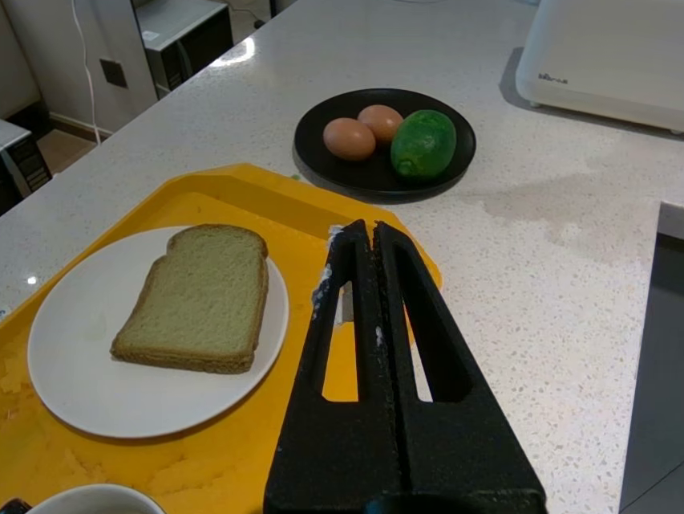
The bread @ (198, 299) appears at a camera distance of 16.6 inches.
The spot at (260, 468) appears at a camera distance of 13.8 inches.
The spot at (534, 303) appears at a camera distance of 18.0 inches.
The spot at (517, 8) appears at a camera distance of 34.6 inches.
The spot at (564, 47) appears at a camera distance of 23.4 inches.
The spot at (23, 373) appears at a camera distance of 15.6 inches.
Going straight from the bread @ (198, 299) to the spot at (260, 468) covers 5.7 inches.
